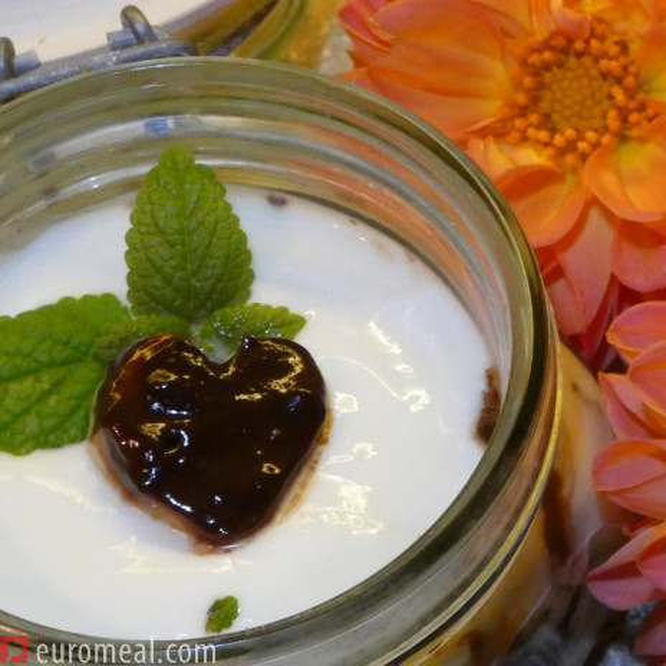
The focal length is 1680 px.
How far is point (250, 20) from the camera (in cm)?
29.2
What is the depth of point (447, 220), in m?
0.234
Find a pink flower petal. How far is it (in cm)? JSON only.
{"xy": [583, 261], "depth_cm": 24.6}
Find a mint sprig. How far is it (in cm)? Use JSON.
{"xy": [185, 243], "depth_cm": 24.0}
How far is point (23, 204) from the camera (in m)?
0.253
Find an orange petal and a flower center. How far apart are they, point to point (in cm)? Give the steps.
Orange petal: at (432, 104), depth: about 25.3 cm
Flower center: at (574, 94), depth: about 24.8 cm
Offset in the image plane: about 2.1 cm
Depth offset = 25.3 - 24.8 = 0.5 cm
Straight-line distance = sqrt(offset in the image plane^2 + depth offset^2) = sqrt(2.1^2 + 0.5^2) = 2.2 cm
